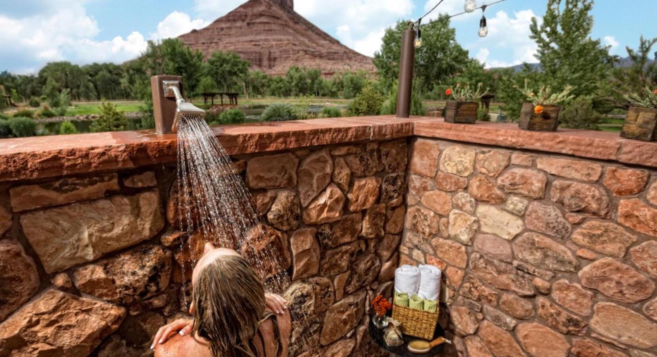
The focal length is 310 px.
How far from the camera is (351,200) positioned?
79.4 inches

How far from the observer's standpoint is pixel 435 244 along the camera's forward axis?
229 centimetres

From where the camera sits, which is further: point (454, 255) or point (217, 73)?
point (217, 73)

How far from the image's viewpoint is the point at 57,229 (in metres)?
1.12

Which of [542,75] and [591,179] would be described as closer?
[591,179]

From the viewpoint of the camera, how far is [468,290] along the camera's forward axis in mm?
2158

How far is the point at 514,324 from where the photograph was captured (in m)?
1.97

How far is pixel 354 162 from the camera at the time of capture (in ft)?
6.51

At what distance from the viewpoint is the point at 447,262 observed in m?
2.25

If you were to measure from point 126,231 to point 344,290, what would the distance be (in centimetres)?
139

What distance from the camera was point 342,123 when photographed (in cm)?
202

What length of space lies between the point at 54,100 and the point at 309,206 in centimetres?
2166

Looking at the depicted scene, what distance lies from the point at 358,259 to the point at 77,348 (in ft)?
5.04

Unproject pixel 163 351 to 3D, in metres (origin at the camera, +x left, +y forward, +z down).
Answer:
(0.49, 0.93, 0.51)

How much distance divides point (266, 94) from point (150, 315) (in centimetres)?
3000

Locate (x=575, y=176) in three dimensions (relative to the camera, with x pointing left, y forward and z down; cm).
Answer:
(-128, 162, -1)

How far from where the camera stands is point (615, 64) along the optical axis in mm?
11266

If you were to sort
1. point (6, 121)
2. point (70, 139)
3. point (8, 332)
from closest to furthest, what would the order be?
1. point (8, 332)
2. point (70, 139)
3. point (6, 121)

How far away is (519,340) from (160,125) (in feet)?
7.80

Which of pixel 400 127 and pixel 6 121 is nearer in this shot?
pixel 400 127

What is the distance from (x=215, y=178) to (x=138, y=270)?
19.1 inches

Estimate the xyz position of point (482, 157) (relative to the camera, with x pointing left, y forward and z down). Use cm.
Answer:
(-96, 196, -13)

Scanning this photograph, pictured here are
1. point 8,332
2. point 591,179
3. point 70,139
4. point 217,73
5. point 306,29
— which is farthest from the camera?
point 306,29
